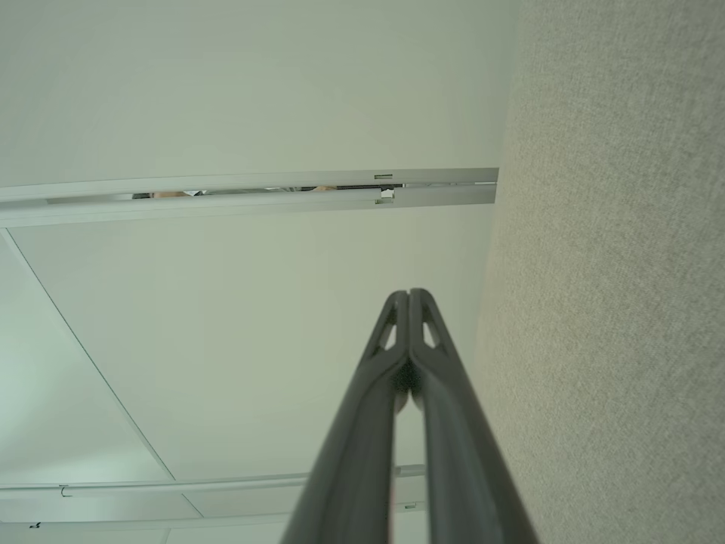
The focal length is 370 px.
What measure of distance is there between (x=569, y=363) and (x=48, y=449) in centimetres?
157.8

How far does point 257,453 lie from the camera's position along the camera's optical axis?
122.0cm

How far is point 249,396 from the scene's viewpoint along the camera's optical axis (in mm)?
1073

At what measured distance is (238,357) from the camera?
3.260 feet

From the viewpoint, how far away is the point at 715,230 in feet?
0.418

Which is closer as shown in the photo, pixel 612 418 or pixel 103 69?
pixel 612 418

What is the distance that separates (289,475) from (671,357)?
1357mm

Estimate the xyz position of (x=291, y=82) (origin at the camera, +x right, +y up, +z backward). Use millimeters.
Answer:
(-120, 324, -644)

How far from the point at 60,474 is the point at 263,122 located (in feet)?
4.635

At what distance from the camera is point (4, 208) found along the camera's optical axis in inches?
31.10

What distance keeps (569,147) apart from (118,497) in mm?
1740

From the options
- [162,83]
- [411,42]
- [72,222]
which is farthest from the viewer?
[72,222]

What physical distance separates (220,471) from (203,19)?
1.287 meters

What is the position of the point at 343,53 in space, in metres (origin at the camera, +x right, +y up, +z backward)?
(-0.031, 0.362, -0.613)

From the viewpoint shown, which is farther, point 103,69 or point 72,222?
point 72,222

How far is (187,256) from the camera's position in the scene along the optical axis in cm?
83.7

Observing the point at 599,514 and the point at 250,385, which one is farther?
the point at 250,385

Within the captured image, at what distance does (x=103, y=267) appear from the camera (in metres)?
0.860

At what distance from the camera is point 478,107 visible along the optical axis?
2.114 feet

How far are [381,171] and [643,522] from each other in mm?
644

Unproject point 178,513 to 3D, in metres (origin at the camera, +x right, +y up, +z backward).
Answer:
(-0.675, -0.889, -1.405)

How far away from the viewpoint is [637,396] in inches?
6.77

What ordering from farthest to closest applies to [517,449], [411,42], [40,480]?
[40,480] → [411,42] → [517,449]
